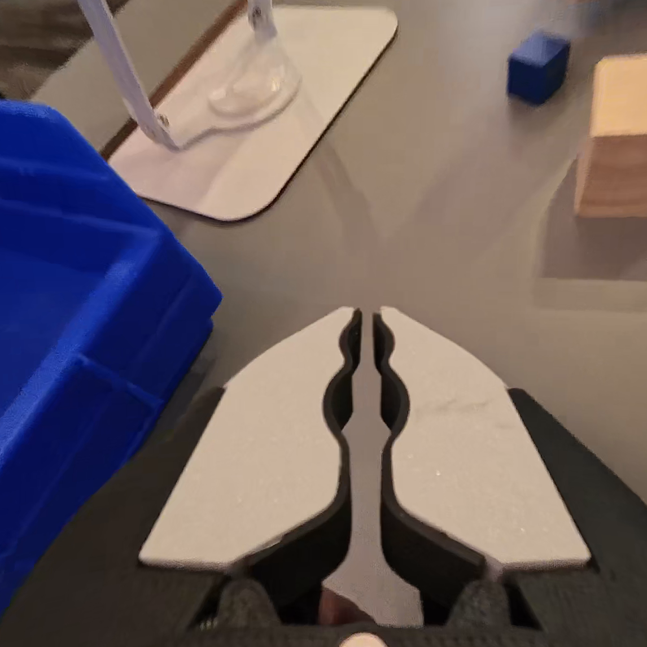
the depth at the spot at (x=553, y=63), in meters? 0.261 m
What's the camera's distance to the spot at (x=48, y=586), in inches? 2.4 in
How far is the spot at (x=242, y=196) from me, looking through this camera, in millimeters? 317 mm
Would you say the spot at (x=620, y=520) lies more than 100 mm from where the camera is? no
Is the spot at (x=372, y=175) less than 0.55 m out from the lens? yes
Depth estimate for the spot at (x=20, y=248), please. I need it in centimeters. 30.9 cm
